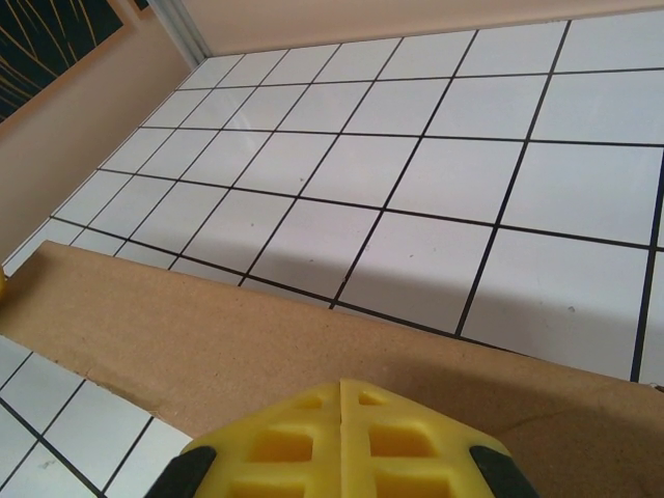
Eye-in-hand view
point 599,412 z distance from camera ... 8.6 centimeters.
estimated depth of point 584,265 ... 27.7 centimeters.
which farther point 93,336 or point 362,340 ... Point 93,336.
range point 93,336 to point 599,412 ... 16.6 centimeters.
measured depth of point 92,365 ... 14.9 centimeters.
